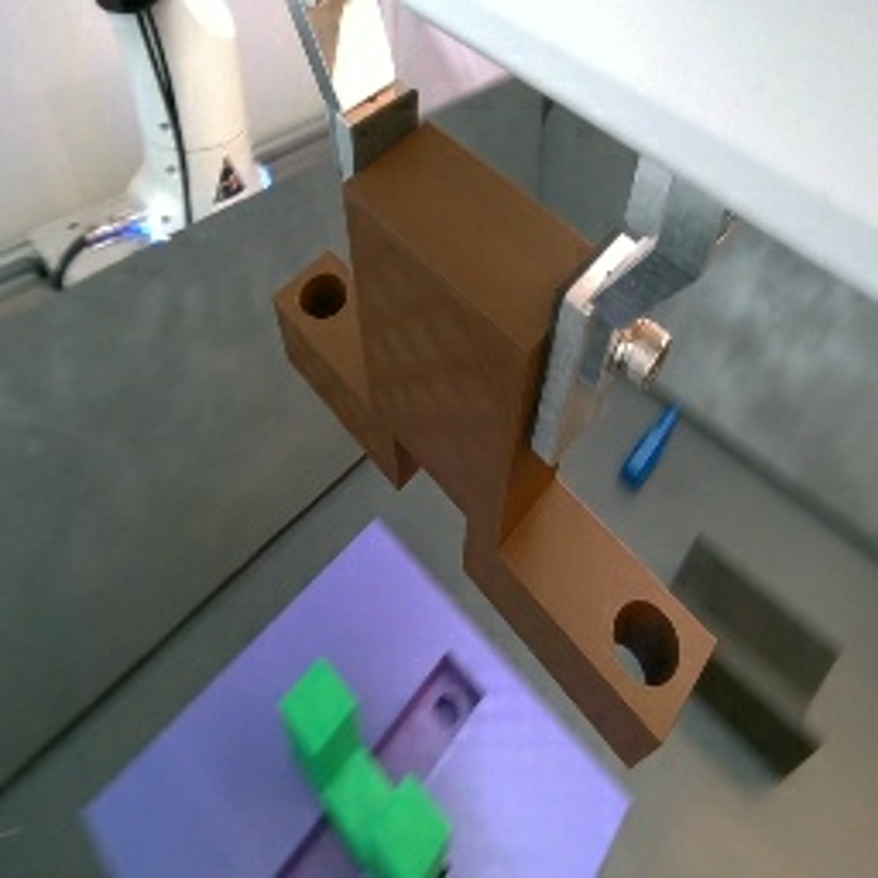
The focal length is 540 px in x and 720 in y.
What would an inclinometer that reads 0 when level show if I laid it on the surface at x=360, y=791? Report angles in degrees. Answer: 1 degree.
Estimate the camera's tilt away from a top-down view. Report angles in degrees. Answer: 44 degrees.
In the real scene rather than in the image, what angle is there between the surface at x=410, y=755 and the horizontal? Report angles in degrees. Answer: 2 degrees.
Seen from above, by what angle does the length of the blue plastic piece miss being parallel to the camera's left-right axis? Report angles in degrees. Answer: 47 degrees.
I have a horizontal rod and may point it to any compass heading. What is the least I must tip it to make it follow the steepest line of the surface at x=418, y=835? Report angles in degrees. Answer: 2 degrees.
